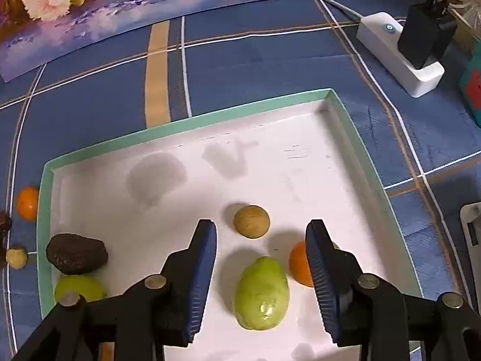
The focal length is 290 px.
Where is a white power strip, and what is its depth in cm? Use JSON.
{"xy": [378, 32], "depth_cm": 29.9}
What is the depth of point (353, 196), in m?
0.233
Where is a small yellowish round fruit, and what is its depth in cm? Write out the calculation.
Location: (250, 220)
Opposite edges: (235, 213), (267, 229)
Apparent span = √((267 − 235)² + (229 − 213)²) = 36 px
Actual span ≈ 2.6 cm
Distance = focal length × actual span ÷ apparent span = 290 × 2.6 ÷ 36 = 20.9 cm
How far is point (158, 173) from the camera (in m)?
0.251
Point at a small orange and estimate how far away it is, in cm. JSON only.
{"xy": [297, 258], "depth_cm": 19.0}
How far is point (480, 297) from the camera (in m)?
0.175
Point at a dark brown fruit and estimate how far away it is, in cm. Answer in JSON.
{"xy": [75, 254], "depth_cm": 19.0}
